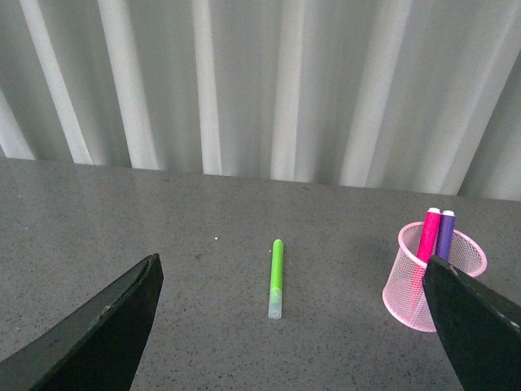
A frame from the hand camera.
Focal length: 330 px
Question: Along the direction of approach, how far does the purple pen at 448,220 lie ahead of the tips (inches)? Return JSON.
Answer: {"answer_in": 8.6}

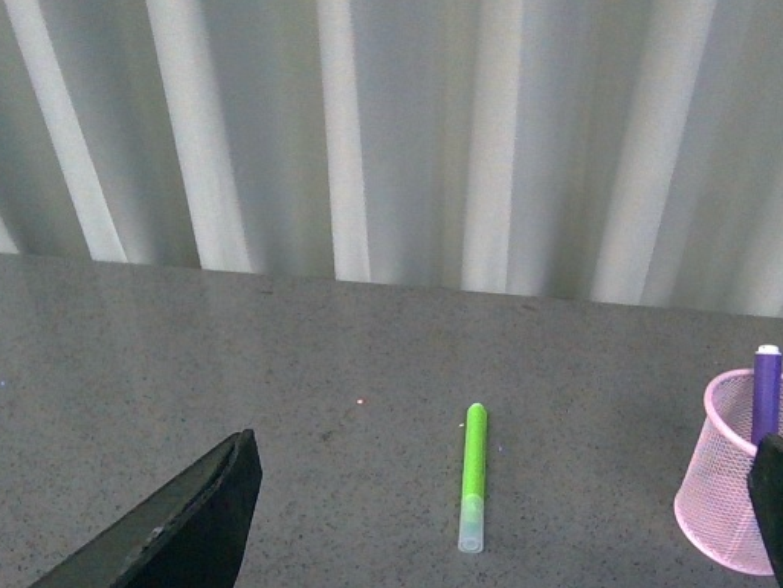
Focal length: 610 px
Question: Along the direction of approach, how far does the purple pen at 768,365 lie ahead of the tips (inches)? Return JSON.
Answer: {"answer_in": 9.4}

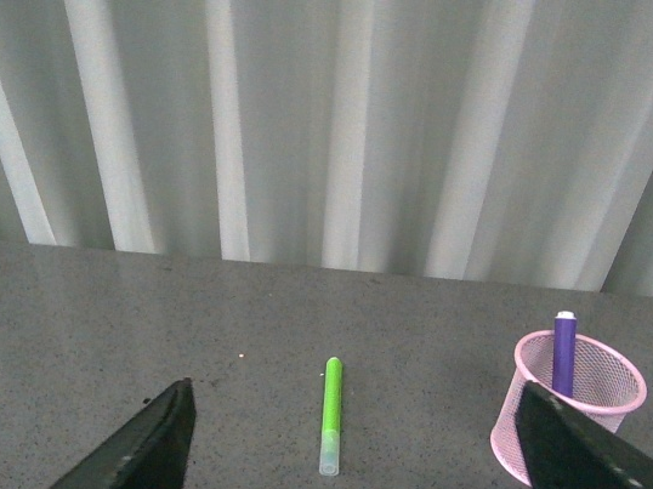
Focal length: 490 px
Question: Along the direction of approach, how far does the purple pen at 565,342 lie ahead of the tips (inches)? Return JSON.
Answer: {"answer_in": 9.2}

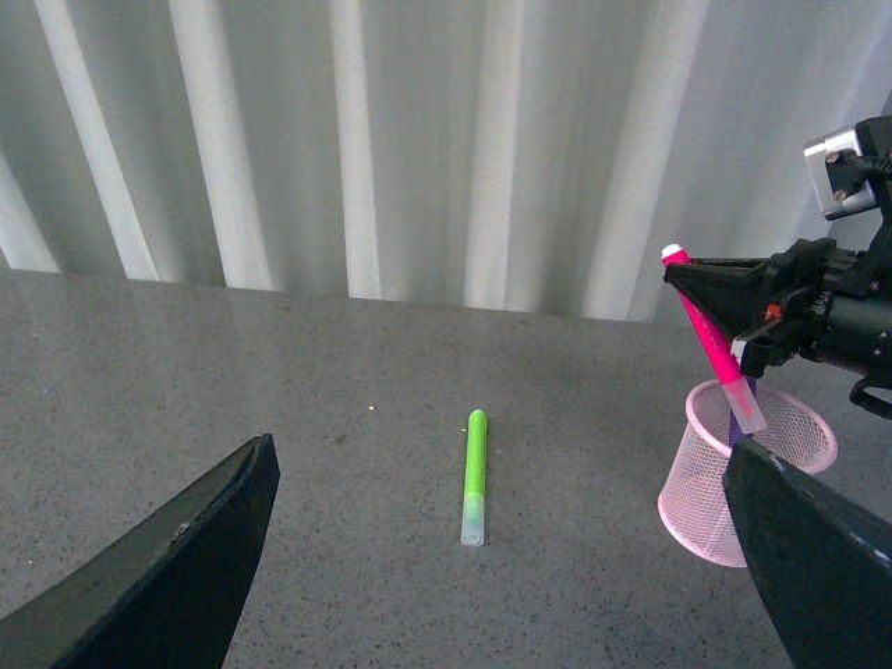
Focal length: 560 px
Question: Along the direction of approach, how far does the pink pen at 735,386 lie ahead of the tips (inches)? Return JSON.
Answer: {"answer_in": 7.6}

